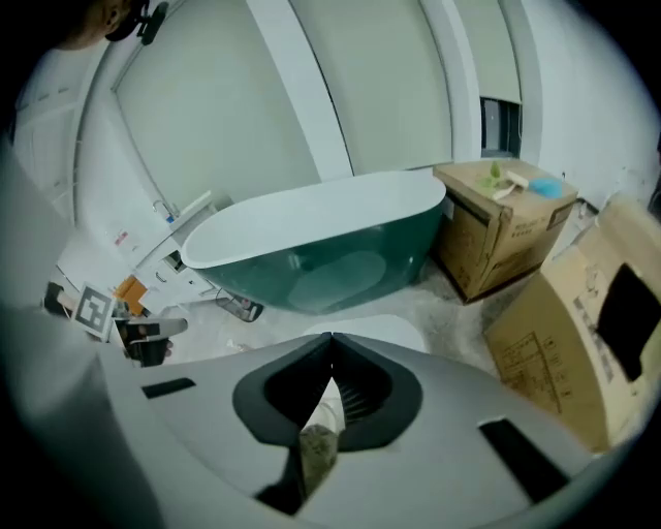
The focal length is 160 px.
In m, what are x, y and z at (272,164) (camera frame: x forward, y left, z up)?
(1.026, 0.456, 0.690)

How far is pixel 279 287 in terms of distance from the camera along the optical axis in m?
0.643

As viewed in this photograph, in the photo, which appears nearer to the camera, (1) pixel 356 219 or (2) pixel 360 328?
(2) pixel 360 328

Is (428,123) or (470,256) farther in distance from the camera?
(428,123)

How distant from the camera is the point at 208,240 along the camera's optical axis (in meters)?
0.765

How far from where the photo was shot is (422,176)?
746mm

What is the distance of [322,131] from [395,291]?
1.060m

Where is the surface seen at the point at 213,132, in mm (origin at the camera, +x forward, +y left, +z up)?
(807, 897, 931)

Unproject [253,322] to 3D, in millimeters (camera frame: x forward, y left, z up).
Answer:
(1022, 582, -478)

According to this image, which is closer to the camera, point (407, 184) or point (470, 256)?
point (470, 256)

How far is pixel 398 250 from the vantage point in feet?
2.004

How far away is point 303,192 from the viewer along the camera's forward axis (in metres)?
1.002

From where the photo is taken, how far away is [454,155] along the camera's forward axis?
929 mm

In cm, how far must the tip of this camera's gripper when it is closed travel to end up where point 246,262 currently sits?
49.8

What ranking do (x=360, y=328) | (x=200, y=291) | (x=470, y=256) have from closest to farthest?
(x=470, y=256), (x=360, y=328), (x=200, y=291)

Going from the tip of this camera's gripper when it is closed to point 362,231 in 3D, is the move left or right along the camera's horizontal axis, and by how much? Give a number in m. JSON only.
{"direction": "right", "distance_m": 0.100}

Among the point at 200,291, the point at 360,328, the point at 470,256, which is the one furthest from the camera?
the point at 200,291

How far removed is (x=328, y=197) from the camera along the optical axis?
1010 millimetres

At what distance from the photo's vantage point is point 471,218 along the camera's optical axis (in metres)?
0.500

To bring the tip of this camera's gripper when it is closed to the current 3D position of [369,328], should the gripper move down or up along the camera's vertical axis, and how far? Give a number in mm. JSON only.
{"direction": "down", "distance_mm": 328}

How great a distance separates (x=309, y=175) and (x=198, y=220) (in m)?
0.877

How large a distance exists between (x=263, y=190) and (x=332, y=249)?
0.977 m

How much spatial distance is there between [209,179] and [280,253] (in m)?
1.217

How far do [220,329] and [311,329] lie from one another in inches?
32.63

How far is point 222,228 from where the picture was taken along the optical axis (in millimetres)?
871

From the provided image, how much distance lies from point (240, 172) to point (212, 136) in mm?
366

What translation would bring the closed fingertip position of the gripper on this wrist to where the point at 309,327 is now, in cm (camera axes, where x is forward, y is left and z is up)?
(78.8, 13.9, -36.8)
